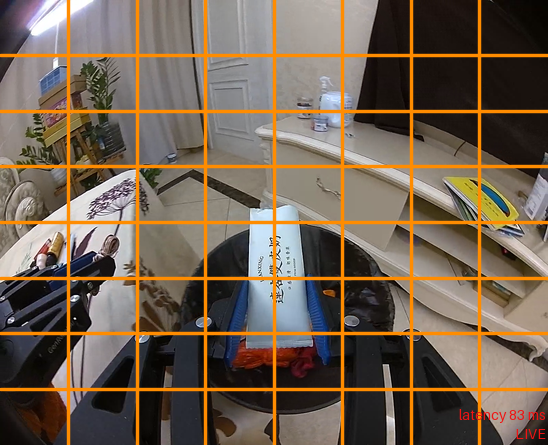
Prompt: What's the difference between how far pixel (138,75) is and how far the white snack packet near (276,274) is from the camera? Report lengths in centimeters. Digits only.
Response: 102.0

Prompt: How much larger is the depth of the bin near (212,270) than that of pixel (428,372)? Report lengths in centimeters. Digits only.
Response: 25.6

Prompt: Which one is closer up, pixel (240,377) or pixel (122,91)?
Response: pixel (240,377)

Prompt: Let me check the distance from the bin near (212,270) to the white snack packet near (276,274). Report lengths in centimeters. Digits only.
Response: 20.9

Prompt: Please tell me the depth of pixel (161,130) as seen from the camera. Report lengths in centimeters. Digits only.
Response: 163.9

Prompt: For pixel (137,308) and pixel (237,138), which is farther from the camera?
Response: pixel (237,138)

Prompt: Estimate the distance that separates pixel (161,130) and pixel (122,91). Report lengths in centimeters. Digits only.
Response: 60.4

